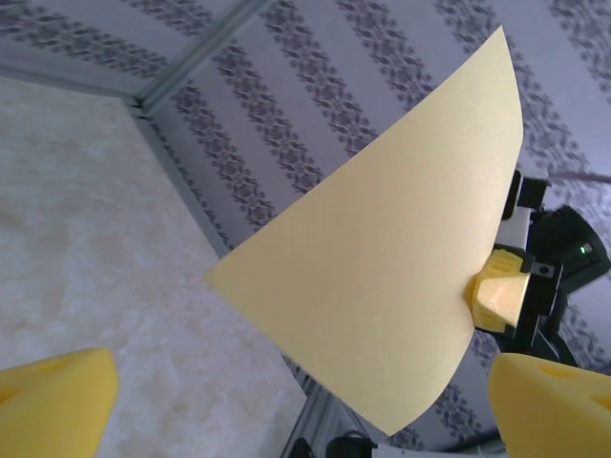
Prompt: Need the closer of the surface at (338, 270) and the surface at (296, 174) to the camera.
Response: The surface at (338, 270).

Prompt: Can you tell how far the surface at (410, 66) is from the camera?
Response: 69 centimeters.

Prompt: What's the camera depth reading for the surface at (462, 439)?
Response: 80 centimeters.

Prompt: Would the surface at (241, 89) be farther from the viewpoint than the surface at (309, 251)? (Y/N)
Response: Y.

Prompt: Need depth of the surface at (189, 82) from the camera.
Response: 82 centimeters.

